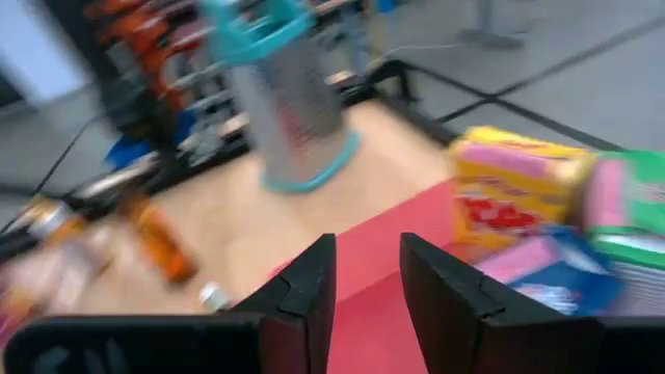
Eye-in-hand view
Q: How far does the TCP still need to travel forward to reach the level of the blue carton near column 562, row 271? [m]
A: Around 0.029 m forward.
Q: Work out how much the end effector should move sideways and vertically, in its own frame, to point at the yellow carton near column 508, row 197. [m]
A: The gripper should go 0.104 m right and 0.026 m down.
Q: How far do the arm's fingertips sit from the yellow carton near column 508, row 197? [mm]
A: Looks like 152 mm.
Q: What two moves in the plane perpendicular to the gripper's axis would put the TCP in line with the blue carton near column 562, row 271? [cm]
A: Aligning the claw with the blue carton near column 562, row 271 in gripper coordinates takes 9.0 cm right and 3.0 cm down.
